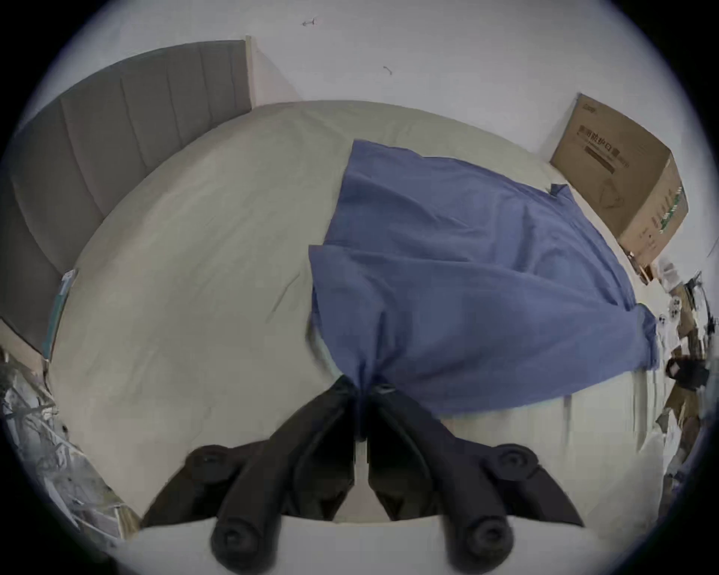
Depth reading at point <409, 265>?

17.4 cm

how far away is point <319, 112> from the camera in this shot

48.6 cm

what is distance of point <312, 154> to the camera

28.6 cm

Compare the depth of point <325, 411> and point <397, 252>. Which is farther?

point <397, 252>

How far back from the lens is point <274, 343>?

13.0 cm

